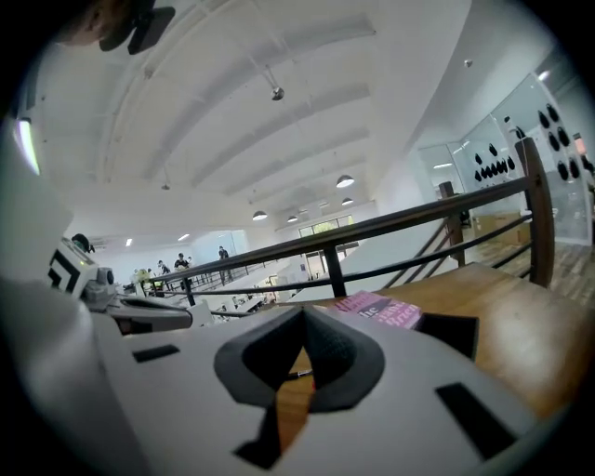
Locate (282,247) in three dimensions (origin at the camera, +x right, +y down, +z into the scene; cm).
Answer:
(-10.7, 6.2, 69.3)

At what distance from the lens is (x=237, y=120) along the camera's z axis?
2.269 meters

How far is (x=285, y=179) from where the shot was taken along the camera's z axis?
4903mm

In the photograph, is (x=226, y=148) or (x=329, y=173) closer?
(x=226, y=148)

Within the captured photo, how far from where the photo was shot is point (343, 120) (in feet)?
9.412

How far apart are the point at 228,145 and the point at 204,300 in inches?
144.01

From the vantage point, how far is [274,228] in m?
6.490

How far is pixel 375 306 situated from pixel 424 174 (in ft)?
11.817

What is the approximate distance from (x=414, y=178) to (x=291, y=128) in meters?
3.075

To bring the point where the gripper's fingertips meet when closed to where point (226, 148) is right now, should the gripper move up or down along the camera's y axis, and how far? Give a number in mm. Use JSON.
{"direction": "up", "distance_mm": 2230}

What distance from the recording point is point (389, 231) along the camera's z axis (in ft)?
1.774

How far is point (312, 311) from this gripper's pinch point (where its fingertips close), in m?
0.018

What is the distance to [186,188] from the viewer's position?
3479 mm

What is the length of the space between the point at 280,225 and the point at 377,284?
524.9 centimetres

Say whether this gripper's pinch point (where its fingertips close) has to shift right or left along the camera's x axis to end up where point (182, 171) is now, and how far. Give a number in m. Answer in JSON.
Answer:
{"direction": "left", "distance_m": 3.233}

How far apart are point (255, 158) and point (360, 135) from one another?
3.155m

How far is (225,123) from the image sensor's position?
87.40 inches

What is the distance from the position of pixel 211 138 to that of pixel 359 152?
13.961 feet

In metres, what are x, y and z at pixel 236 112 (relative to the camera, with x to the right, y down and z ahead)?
(-1.328, -2.459, 2.071)

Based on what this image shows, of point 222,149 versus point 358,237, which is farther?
point 222,149

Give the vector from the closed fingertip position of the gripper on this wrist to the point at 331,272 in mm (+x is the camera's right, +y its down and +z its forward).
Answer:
(139, 123, 529)

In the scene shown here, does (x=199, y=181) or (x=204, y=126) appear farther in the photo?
(x=199, y=181)

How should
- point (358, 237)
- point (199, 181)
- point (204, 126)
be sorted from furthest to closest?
1. point (199, 181)
2. point (204, 126)
3. point (358, 237)

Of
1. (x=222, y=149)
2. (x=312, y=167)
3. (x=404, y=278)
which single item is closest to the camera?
(x=404, y=278)

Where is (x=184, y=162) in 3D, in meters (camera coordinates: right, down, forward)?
(-2.981, -1.841, 2.626)

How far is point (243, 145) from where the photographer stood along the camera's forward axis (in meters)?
2.999

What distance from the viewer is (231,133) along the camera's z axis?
2.533 m
